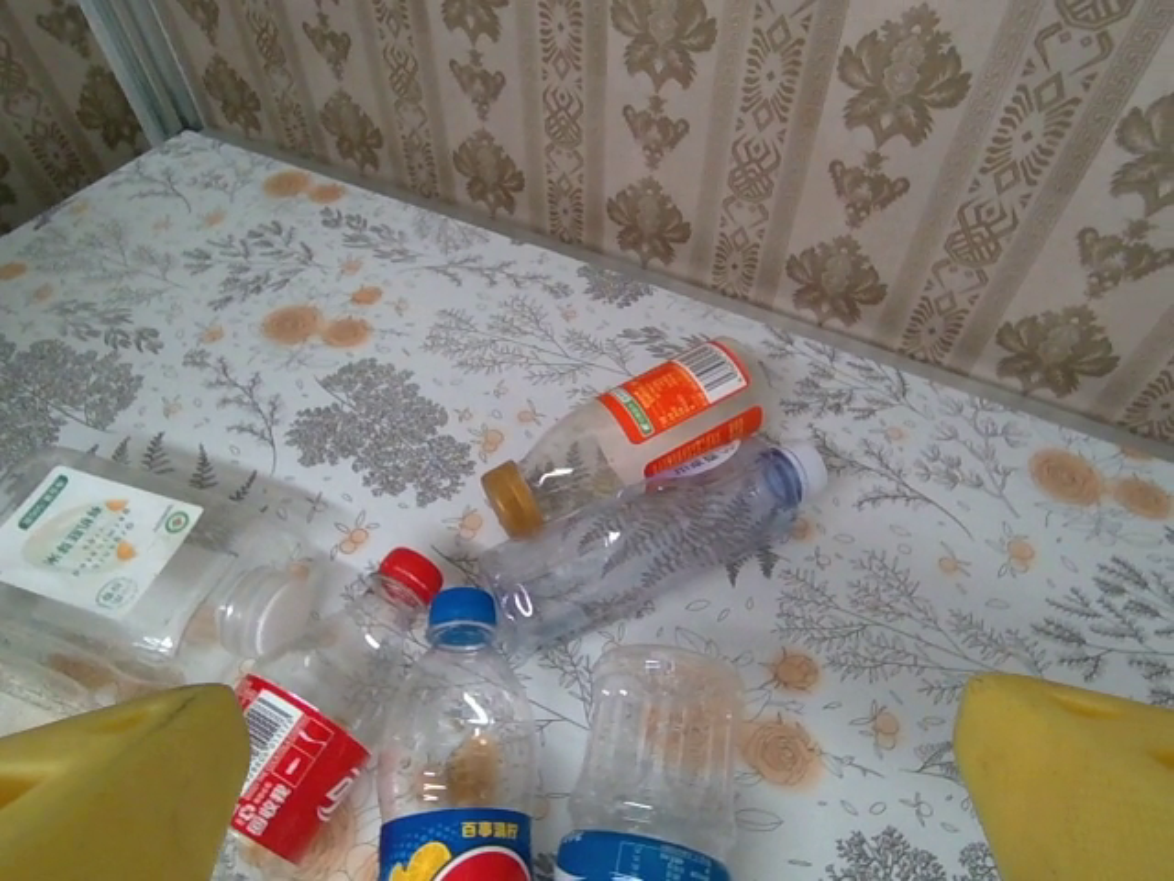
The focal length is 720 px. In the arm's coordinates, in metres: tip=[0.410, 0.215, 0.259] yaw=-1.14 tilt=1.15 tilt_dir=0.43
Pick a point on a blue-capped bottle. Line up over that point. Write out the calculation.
Blue-capped bottle: at (454, 727)
Where the gripper would land: below the picture
Error right in the picture: about -0.056 m
Error up in the picture: about 0.067 m
Picture right, in the arm's axes = (cos(yaw), sin(yaw)) = (cos(-1.14), sin(-1.14)) = (0.418, -0.909)
Picture up, in the arm's axes = (-sin(yaw), cos(yaw)) = (0.909, 0.418)
Move = error right * picture right + error up * picture up = -0.056 * (0.418, -0.909) + 0.067 * (0.909, 0.418) = (0.037, 0.079) m
New position = tip + move = (0.410, 0.215) + (0.037, 0.079) = (0.447, 0.294) m
Length of the move = sqrt(0.037^2 + 0.079^2) = 0.087 m
Lined up to begin with (within 0.02 m)? 0.087 >= 0.02, so no
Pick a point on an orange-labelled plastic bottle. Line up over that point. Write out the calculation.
Orange-labelled plastic bottle: at (661, 419)
Where the gripper would land: below the picture
Error right in the picture: about 0.036 m
Error up in the picture: about 0.211 m
Picture right, in the arm's axes = (cos(yaw), sin(yaw)) = (cos(-1.14), sin(-1.14)) = (0.418, -0.909)
Picture up, in the arm's axes = (-sin(yaw), cos(yaw)) = (0.909, 0.418)
Move = error right * picture right + error up * picture up = 0.036 * (0.418, -0.909) + 0.211 * (0.909, 0.418) = (0.207, 0.055) m
New position = tip + move = (0.410, 0.215) + (0.207, 0.055) = (0.617, 0.270) m
Length of the move = sqrt(0.207^2 + 0.055^2) = 0.214 m
Lined up to begin with (within 0.02 m)? 0.214 >= 0.02, so no
